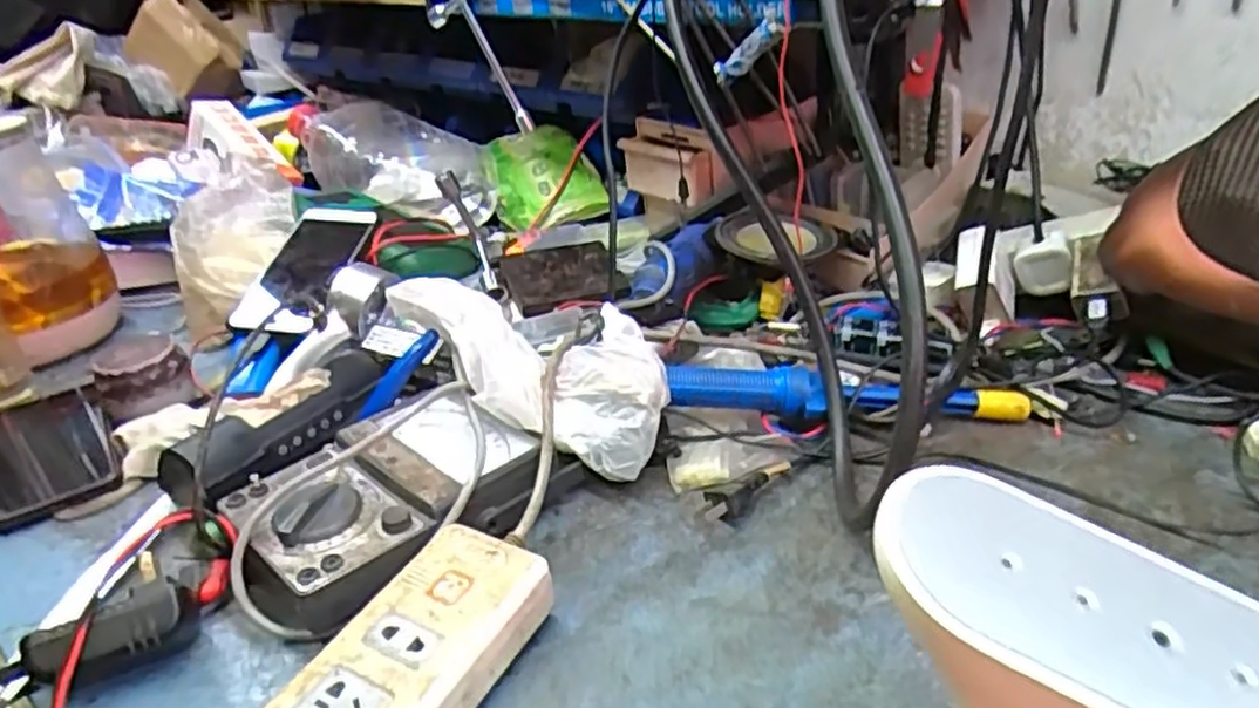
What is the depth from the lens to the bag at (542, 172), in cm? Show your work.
Edges: (496, 214), (606, 191)
Real size across the line of sight ≈ 12.4 cm
Size in pixels = √((606 − 496)² + (214 − 191)²) = 112 px
Focal length ≈ 830 px
Distance = focal length × real size ÷ size in pixels = 830 × 12.4 ÷ 112 = 91.9 cm
